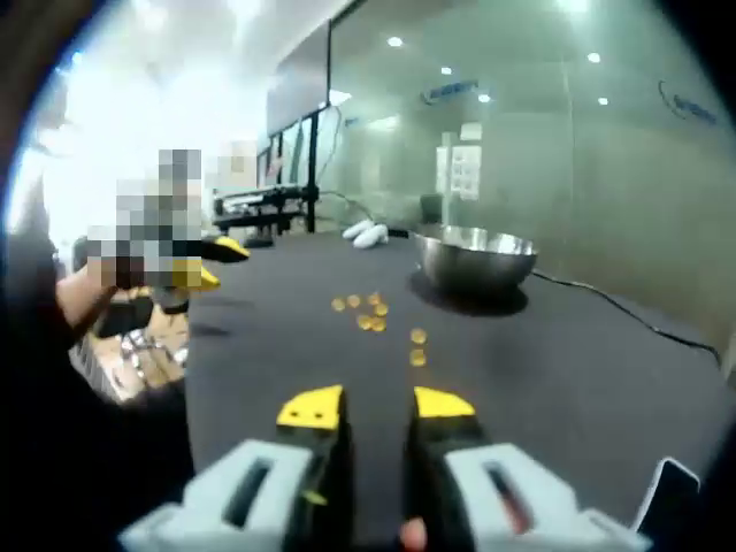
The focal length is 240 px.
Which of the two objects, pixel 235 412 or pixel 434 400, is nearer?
pixel 434 400

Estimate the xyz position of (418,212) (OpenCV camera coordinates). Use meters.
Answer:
(0.146, -0.248, 0.882)

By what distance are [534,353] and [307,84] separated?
94.8 cm

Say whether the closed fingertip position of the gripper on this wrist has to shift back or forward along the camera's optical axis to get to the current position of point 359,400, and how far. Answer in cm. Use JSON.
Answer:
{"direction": "forward", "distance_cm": 3.9}

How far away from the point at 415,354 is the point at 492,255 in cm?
13.7

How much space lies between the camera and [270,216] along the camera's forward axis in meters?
1.624

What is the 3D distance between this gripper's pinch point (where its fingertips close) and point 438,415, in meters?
0.048

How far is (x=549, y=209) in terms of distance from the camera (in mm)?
489

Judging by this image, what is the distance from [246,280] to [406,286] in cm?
28.1

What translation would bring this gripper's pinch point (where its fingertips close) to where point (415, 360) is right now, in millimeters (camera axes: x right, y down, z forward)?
(23, 22, 87)

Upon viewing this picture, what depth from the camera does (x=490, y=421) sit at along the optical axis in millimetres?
142

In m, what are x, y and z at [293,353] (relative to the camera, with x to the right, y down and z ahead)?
(-0.082, 0.073, 0.214)

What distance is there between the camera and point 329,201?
1402 mm

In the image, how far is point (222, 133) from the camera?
2.435m

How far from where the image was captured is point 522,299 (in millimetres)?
347

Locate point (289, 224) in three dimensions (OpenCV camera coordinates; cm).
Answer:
(-68.8, -40.4, 172.3)

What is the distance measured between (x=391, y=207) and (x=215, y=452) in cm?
99.3

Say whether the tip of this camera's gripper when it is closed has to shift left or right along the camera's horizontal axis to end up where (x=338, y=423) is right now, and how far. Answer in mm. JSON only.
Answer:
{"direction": "left", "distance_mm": 26}

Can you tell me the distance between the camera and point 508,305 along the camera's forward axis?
326 millimetres

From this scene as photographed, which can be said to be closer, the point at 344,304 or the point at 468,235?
the point at 344,304

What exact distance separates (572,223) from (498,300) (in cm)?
34.9

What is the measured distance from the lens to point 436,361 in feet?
0.697

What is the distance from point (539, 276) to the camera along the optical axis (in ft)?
1.521

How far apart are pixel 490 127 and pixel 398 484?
78.6 cm

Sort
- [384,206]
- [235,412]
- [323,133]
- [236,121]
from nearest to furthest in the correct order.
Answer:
[235,412] < [384,206] < [323,133] < [236,121]

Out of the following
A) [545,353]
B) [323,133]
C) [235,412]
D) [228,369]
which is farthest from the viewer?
[323,133]

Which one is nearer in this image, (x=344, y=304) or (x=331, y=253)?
(x=344, y=304)
